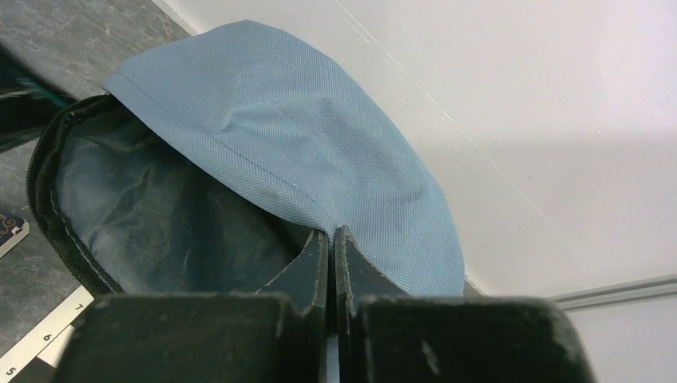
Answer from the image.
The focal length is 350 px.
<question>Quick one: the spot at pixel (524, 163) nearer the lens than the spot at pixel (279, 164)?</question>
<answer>No.</answer>
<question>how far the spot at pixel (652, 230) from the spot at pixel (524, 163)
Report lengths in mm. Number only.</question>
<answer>249</answer>
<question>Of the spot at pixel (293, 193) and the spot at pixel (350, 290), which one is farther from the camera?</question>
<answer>spot at pixel (293, 193)</answer>
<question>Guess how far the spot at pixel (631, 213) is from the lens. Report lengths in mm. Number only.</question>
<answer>594</answer>
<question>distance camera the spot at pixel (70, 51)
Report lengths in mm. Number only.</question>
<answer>509</answer>
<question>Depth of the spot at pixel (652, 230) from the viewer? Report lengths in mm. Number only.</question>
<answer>599</answer>
